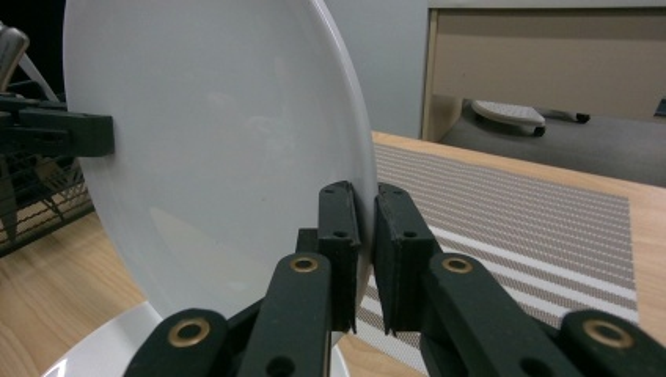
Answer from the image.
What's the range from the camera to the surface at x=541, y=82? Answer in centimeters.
Looks like 127.2 centimeters.
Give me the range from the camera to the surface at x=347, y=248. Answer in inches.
It's about 2.8 inches away.
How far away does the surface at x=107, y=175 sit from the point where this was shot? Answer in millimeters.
I'd estimate 196 millimeters.
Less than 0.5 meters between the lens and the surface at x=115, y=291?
yes
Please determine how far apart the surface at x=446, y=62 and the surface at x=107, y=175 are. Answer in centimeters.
~147.7 centimeters
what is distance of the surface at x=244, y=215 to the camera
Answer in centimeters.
Close to 15.9 centimeters.
